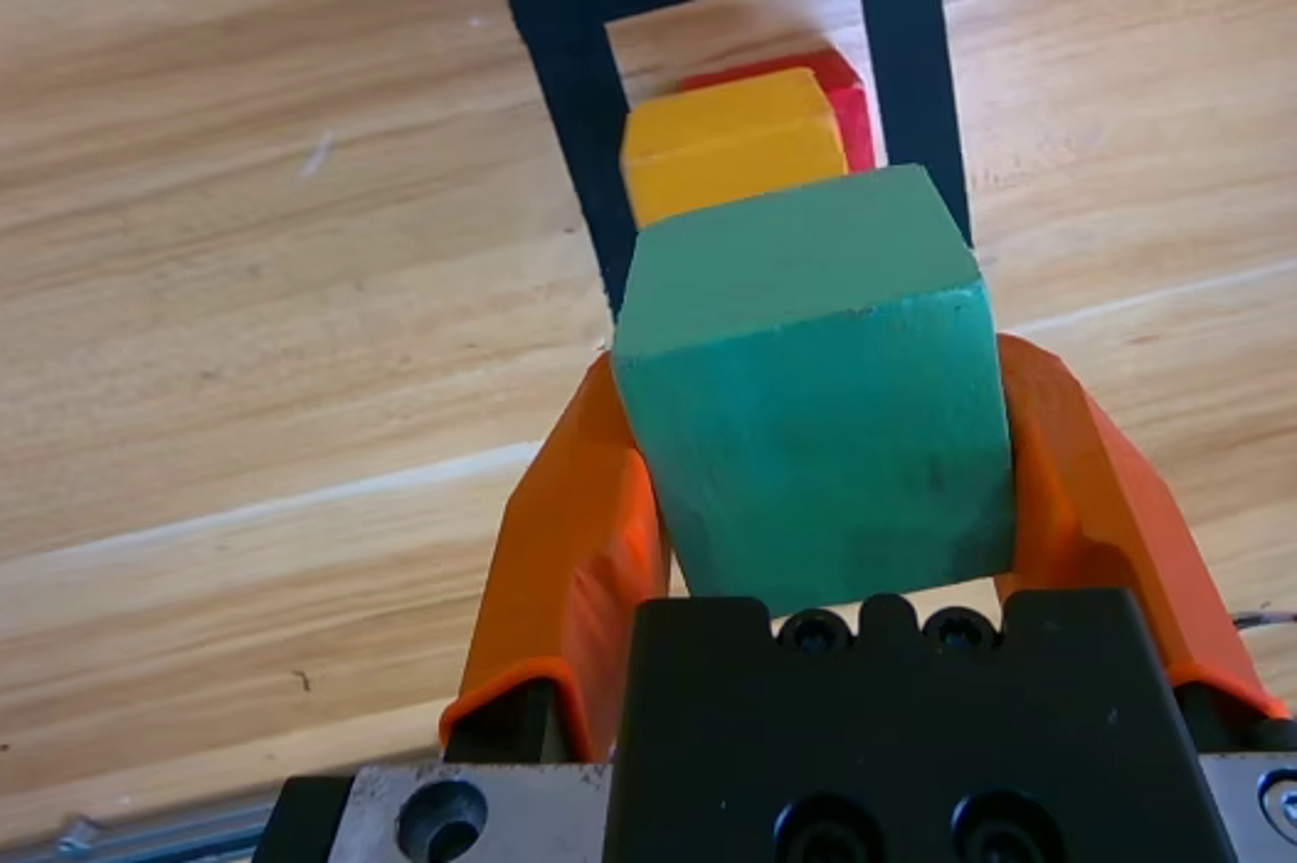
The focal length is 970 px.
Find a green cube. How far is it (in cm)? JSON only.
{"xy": [819, 388], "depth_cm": 10.9}
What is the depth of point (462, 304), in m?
0.265
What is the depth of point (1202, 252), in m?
0.278
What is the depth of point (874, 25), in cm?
24.1
